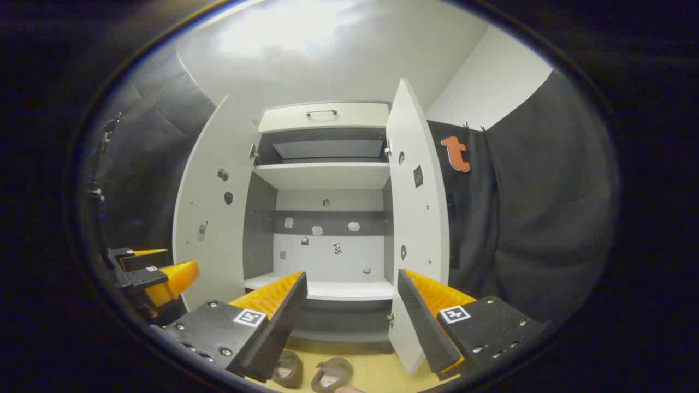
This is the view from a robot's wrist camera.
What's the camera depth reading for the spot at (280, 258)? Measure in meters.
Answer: 0.702 metres
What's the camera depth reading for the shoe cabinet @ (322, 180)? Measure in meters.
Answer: 0.676 metres
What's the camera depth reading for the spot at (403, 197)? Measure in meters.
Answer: 0.404 metres
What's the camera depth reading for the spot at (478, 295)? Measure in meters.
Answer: 0.714 metres
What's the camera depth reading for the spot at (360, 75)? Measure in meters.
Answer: 1.483 metres
